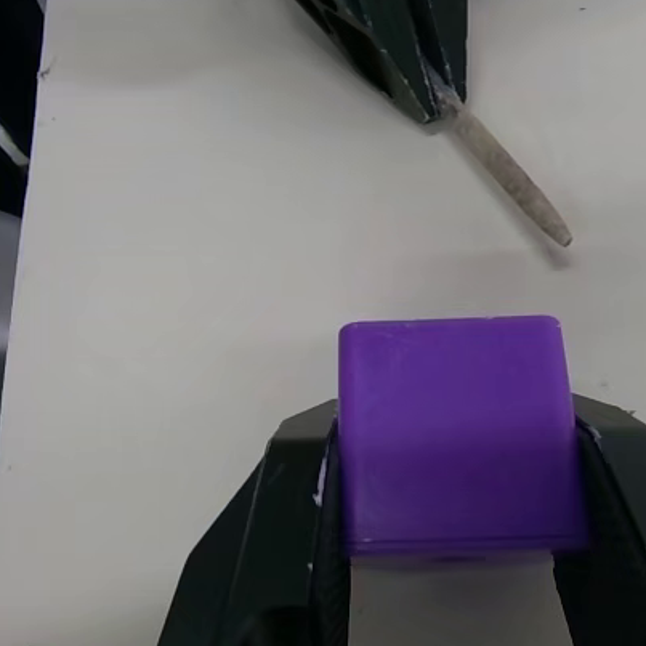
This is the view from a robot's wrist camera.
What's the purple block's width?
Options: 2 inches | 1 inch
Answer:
1 inch
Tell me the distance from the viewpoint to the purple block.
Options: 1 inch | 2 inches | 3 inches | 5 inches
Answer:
3 inches
